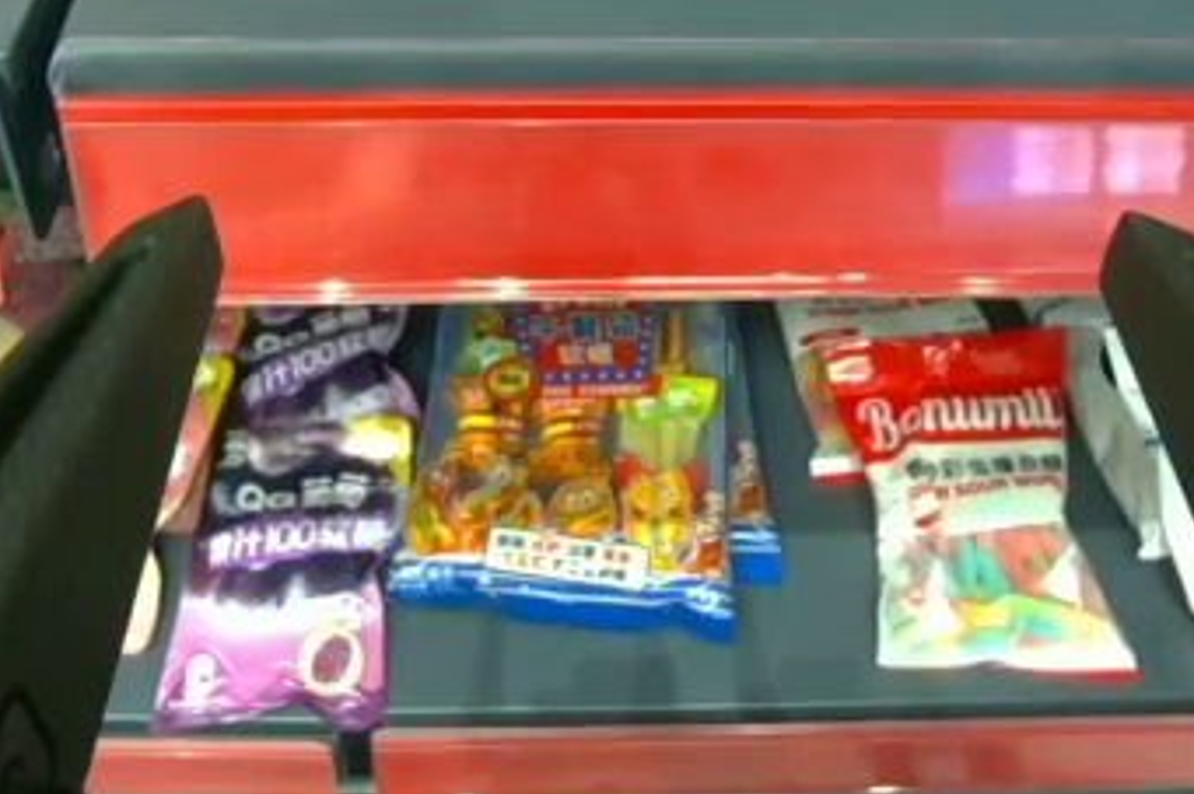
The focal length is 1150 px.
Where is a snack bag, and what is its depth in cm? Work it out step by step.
Location: (954, 414)
Edge pixels: (947, 338), (1006, 662)
Apparent size = √((1006 - 947)² + (662 - 338)²) = 329 px
Actual size ≈ 16.5 cm
Distance = focal length × actual size / apparent size = 1150 × 16.5 / 329 = 57.7 cm
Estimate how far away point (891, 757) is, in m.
0.523
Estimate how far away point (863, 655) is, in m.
0.528
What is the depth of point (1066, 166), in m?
0.210
